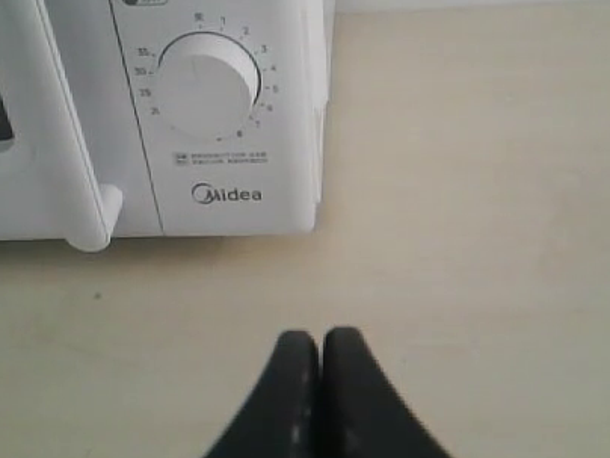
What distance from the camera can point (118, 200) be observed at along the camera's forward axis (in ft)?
1.221

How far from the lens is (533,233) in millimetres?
408

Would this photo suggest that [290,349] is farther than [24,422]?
No

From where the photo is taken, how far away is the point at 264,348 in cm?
35.6

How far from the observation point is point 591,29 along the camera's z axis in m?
0.607

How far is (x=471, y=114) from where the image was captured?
513mm

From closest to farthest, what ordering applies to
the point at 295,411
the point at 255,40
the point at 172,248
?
the point at 295,411 < the point at 255,40 < the point at 172,248

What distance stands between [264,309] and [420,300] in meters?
0.078

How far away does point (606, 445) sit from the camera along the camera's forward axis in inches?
11.90

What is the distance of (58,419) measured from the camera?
33.2 centimetres

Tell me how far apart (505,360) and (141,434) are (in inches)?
6.39

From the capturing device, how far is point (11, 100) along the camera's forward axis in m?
0.319

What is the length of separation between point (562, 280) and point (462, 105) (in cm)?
18.8

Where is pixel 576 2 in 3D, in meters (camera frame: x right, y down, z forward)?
(0.241, -0.201, 0.649)

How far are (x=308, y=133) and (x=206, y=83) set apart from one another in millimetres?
64

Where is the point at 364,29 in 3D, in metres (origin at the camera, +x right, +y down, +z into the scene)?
(0.052, -0.174, 0.640)

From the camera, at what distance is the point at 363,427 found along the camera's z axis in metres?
0.088

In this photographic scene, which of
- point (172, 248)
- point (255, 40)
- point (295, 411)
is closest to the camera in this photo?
point (295, 411)

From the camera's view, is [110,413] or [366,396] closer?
[366,396]

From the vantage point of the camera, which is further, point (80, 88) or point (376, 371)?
point (80, 88)

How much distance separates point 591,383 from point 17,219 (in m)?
0.282

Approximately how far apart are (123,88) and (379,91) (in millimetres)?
254

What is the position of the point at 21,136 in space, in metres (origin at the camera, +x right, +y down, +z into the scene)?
(-0.128, -0.042, 0.340)
